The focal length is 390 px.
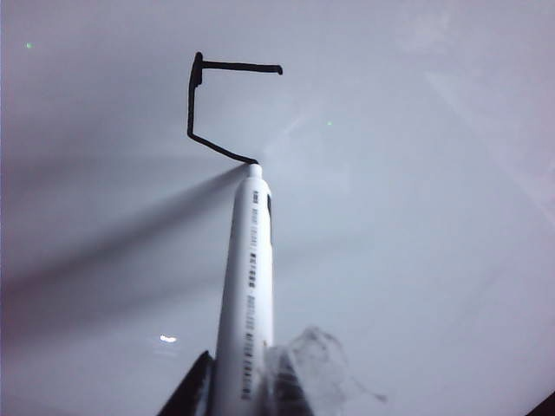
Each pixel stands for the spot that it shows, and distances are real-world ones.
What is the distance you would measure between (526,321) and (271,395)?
0.623ft

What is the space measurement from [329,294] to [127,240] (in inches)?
4.65

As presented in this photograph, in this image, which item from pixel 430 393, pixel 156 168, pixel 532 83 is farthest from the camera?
pixel 430 393

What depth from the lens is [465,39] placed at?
0.460 ft

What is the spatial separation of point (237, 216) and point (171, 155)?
0.271 ft

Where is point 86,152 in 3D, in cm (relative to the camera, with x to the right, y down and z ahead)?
(-9.6, -2.6, 19.5)

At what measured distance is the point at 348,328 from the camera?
0.783ft

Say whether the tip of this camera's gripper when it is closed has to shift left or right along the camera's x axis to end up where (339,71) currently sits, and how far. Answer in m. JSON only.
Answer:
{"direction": "right", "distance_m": 0.031}

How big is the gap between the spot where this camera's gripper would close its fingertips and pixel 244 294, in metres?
0.016

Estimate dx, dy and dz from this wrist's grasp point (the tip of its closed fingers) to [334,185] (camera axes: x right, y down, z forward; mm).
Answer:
(33, -47, 87)

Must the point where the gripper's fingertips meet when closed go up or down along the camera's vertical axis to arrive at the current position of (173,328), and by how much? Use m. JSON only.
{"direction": "down", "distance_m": 0.043}

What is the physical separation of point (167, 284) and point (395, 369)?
0.154 metres

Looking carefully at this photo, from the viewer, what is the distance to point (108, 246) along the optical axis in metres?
0.226

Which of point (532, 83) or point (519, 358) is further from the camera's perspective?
point (519, 358)

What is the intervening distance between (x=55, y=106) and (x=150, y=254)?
9.0cm

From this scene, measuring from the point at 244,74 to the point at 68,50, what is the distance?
0.251ft

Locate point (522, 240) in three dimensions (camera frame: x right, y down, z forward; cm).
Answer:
(11.2, 1.6, 18.4)

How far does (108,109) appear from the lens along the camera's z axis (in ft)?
0.592

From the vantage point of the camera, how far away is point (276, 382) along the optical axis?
0.084m

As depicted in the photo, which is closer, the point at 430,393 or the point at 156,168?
the point at 156,168

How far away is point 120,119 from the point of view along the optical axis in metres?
0.183

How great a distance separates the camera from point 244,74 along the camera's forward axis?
16.2 cm

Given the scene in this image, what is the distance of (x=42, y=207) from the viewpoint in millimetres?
215

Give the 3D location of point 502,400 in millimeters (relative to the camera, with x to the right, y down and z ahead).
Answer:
(144, 127, 258)

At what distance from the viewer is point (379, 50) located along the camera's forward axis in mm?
149

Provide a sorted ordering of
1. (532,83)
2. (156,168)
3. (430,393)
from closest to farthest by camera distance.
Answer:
(532,83)
(156,168)
(430,393)
